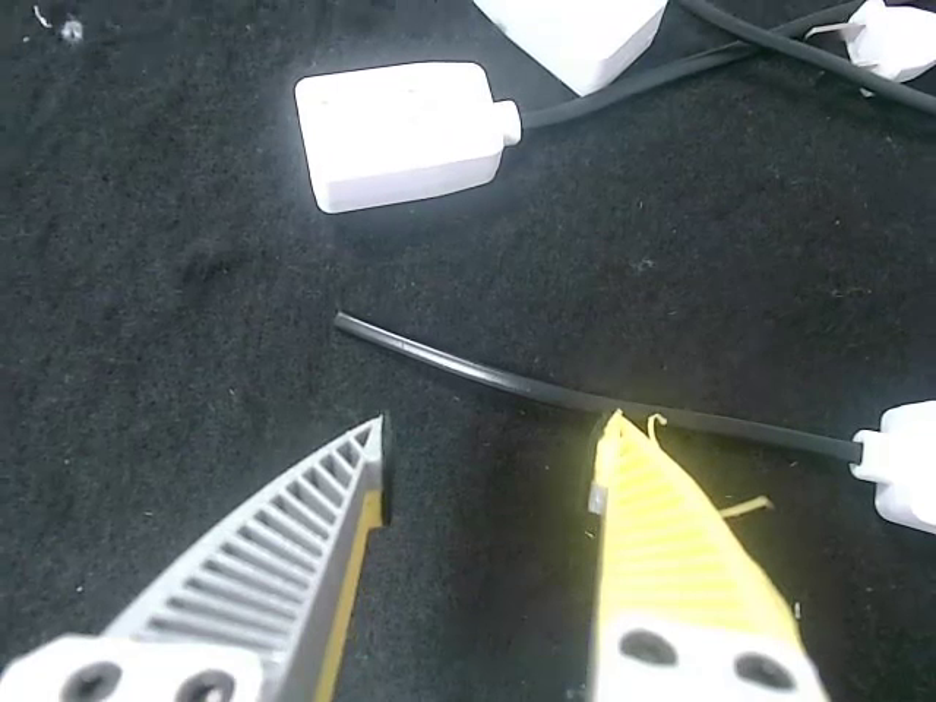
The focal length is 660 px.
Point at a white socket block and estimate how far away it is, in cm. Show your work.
Position in the image: (407, 132)
Edges: (306, 147), (518, 114)
Size in pixels = sqrt((518 - 306)^2 + (147 - 114)^2) = 215 px
Real size: about 5.5 cm
Distance = focal length * real size / size in pixels = 660 * 5.5 / 215 = 16.9 cm
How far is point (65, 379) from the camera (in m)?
0.167
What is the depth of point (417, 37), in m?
0.189
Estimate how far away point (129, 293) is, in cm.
17.2
